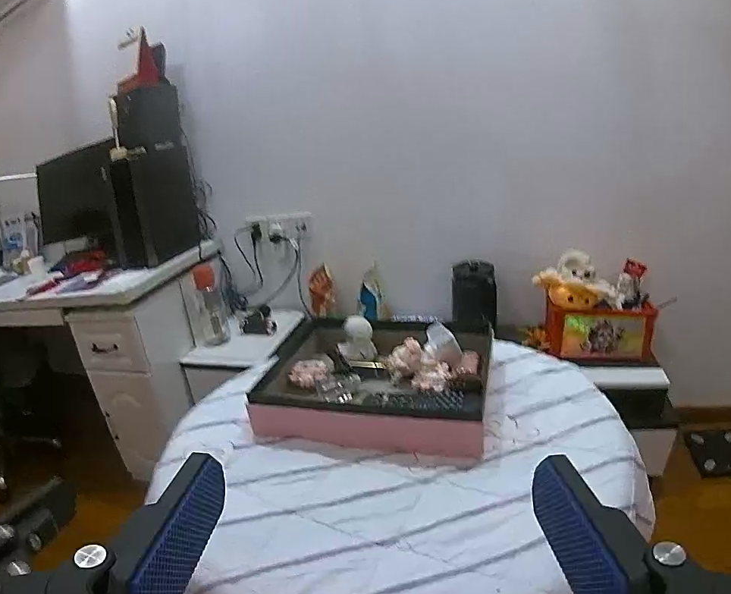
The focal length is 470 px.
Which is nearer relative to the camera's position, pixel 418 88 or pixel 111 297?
pixel 111 297

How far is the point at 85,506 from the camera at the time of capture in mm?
1356

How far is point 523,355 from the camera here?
2.246 ft

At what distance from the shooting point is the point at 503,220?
56.27 inches

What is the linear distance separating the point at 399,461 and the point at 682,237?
4.415ft

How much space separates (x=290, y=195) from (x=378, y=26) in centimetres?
64.5

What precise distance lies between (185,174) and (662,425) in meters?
1.716

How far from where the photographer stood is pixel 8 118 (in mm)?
1755

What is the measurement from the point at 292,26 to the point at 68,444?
1917 millimetres

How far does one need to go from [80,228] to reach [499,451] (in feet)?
5.844

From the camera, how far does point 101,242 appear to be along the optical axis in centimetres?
166.6

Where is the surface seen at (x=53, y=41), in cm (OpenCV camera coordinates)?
(-143.4, -122.0, 156.6)

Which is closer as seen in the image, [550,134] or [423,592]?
[423,592]

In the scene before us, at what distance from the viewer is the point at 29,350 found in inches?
65.47

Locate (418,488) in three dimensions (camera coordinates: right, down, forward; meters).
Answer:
(0.053, 0.194, 0.444)

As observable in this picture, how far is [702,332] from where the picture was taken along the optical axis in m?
1.361

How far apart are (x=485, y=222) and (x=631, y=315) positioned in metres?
0.539

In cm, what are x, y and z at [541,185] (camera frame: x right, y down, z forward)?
(54.6, -35.7, 136.4)

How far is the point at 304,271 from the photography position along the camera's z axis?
1.645 metres

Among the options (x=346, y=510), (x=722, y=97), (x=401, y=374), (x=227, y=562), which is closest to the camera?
(x=227, y=562)

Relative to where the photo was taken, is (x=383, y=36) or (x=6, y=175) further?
(x=6, y=175)

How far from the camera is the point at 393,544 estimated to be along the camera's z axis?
1.232ft

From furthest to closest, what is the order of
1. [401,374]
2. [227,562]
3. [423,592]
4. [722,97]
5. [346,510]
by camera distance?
[722,97], [401,374], [346,510], [227,562], [423,592]
